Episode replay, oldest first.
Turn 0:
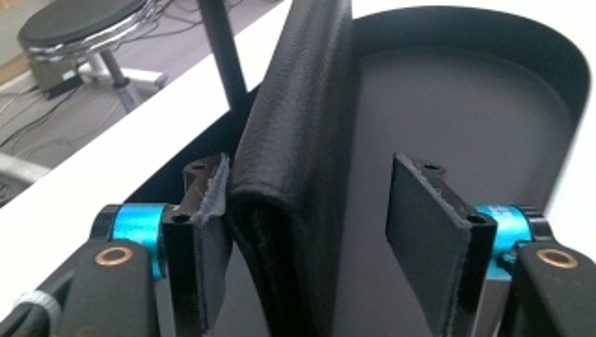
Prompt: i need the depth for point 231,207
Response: around 8.7 centimeters

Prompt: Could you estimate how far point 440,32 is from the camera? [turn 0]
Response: around 27.4 centimeters

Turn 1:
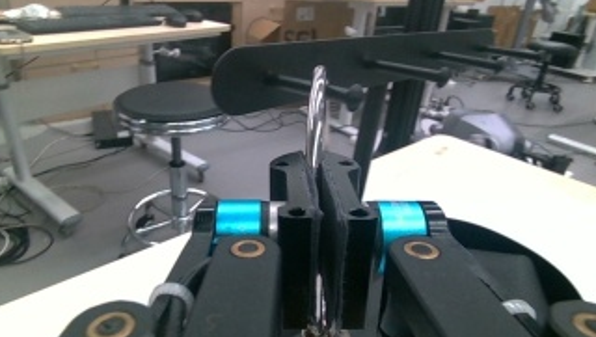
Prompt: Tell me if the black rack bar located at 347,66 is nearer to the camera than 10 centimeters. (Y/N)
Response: N

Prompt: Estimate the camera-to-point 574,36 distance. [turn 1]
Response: around 385.5 centimeters

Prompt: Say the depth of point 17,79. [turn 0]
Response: around 194.4 centimeters

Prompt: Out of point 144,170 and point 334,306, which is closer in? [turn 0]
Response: point 334,306

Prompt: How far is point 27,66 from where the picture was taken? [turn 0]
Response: around 194.6 centimeters

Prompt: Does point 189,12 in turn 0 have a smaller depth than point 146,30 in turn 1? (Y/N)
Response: N

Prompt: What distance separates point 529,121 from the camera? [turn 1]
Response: around 276.6 centimeters

